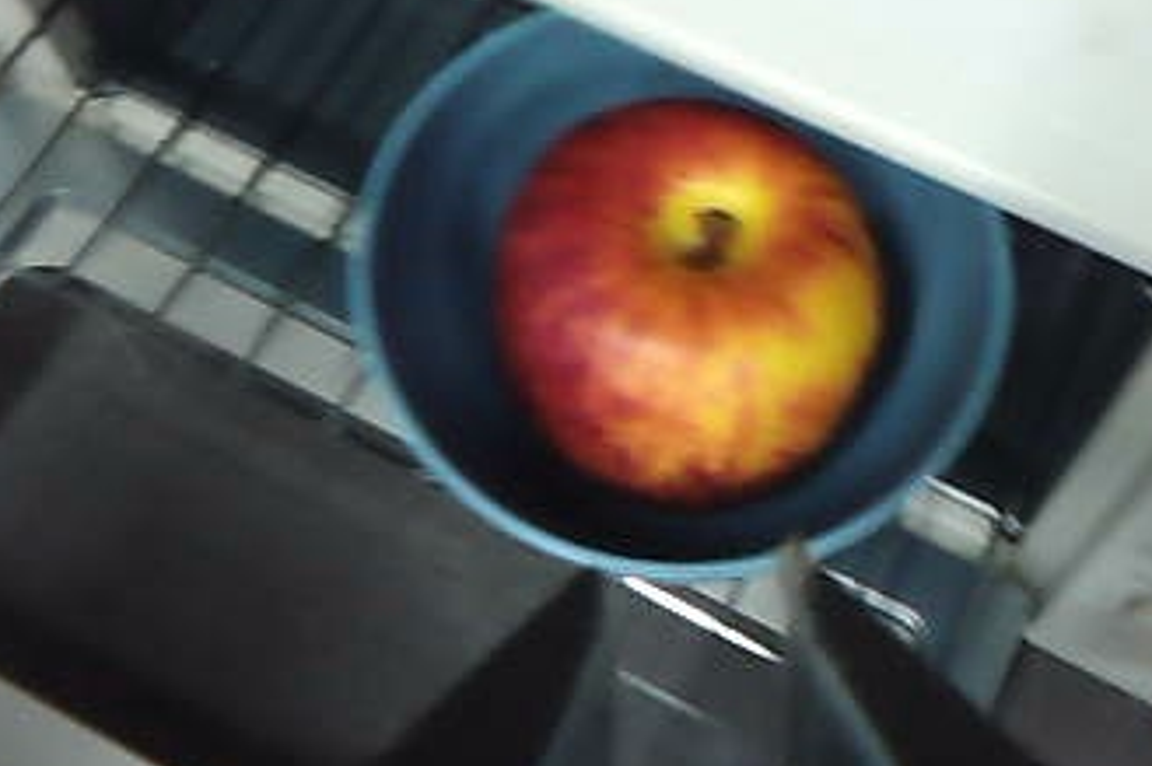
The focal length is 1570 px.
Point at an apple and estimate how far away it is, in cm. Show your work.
Position in the image: (691, 264)
Opposite edges: (689, 103), (689, 505)
Apparent span = 505 - 103 = 402 px
Actual span ≈ 7.2 cm
Distance from the camera = focal length * actual span / apparent span = 1570 * 7.2 / 402 = 28.1 cm
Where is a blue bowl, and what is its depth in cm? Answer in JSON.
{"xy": [456, 159], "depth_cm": 30.6}
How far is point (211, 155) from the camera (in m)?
0.402
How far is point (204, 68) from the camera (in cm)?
40.8
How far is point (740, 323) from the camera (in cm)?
27.1
